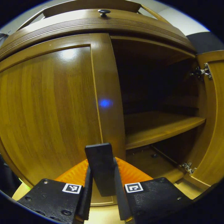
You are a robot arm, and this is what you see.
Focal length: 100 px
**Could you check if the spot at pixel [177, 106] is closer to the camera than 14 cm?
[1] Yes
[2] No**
2

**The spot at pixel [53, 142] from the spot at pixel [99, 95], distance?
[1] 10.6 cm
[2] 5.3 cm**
1

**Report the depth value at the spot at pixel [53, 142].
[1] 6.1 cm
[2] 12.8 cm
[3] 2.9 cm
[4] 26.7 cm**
2

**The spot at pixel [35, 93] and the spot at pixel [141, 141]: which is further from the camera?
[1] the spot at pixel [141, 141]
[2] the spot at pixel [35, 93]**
1

